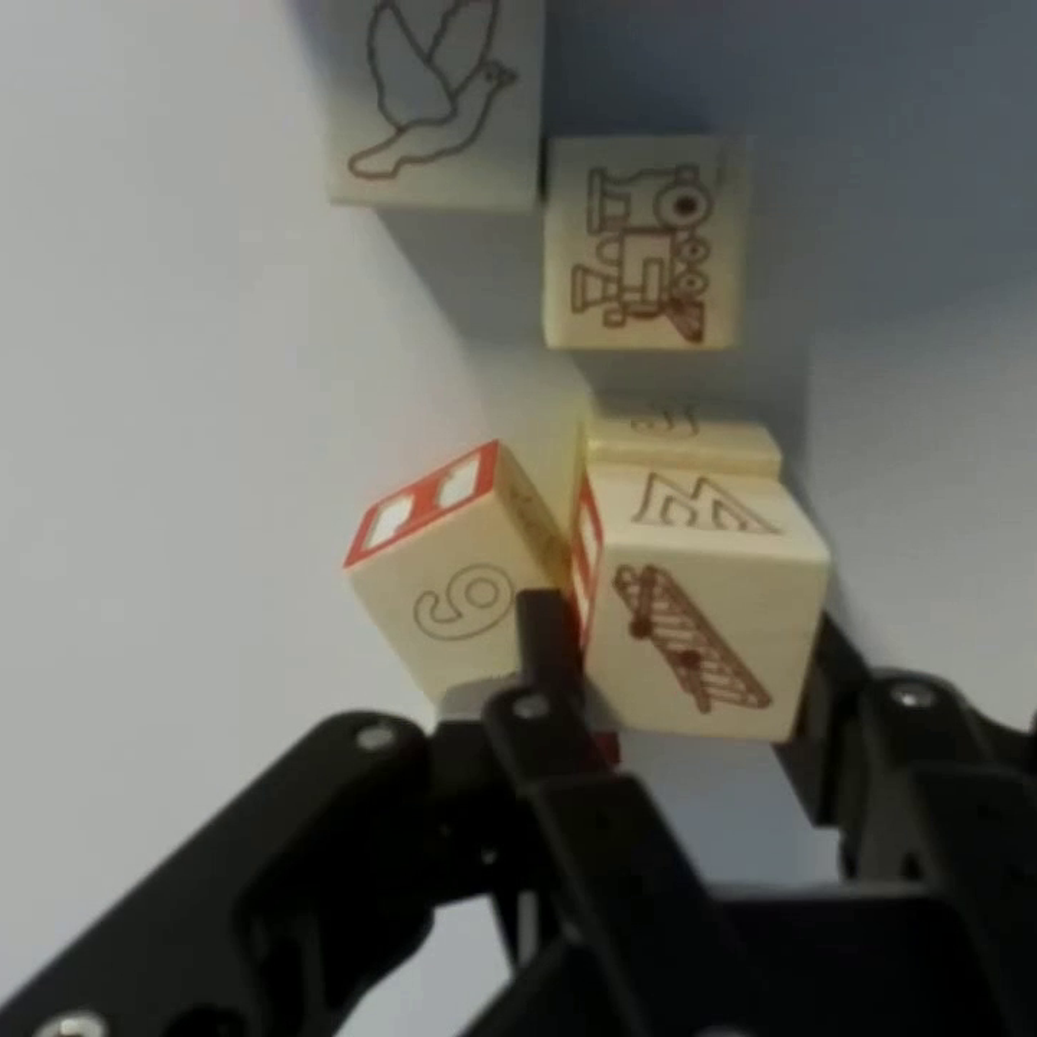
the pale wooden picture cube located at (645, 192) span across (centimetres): 2.9
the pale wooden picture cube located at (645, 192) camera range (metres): 0.150
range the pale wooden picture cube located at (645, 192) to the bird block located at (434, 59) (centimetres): 3.4
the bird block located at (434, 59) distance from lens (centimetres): 14.4
